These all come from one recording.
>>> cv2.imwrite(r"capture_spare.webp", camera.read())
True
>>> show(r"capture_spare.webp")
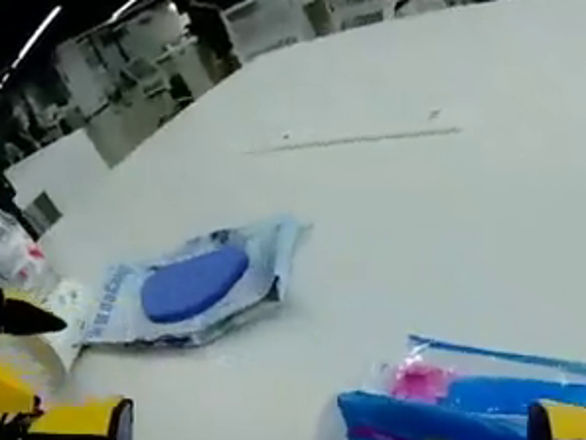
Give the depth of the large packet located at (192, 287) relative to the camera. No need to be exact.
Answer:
I'd say 33 cm.
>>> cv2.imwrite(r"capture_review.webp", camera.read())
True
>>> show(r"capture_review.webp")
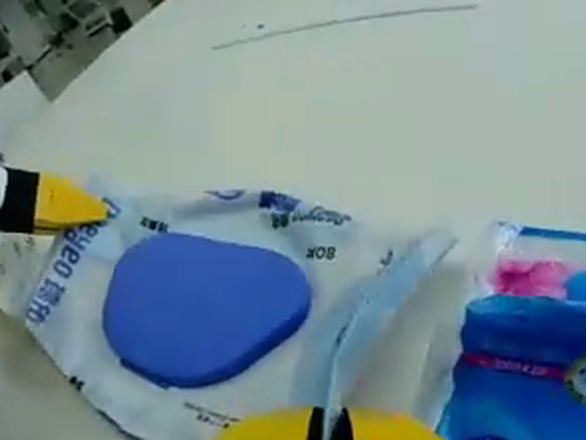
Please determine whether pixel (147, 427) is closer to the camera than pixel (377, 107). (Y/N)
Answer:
Y
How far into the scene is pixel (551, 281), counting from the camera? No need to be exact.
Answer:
Maybe 13 cm.
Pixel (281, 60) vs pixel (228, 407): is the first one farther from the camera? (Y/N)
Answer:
Y
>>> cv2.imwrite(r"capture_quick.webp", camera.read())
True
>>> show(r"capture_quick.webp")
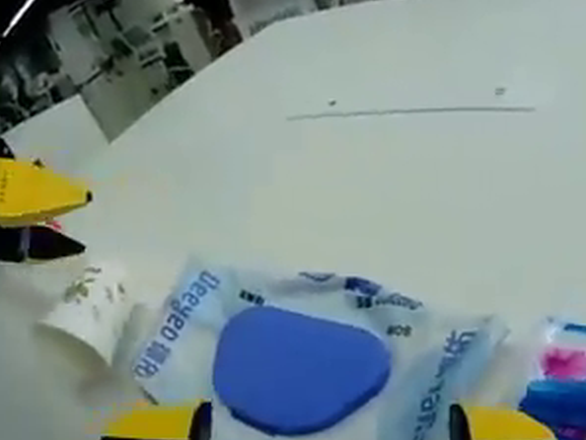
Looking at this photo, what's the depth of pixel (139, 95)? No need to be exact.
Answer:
It's about 465 cm away.
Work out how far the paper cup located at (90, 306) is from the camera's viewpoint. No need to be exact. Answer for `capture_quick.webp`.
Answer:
That's 27 cm.
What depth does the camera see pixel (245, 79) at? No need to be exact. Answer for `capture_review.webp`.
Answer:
Depth: 35 cm.
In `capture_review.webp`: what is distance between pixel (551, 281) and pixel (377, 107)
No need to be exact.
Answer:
They're about 15 cm apart.
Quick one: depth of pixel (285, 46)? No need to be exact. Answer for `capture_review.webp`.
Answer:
Around 36 cm.
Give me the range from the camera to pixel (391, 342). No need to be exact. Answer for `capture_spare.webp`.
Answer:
22 cm or so.
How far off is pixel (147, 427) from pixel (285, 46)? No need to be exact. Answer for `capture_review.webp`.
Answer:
That's roughly 33 cm.
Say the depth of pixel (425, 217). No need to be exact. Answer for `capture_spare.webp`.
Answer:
Close to 30 cm.
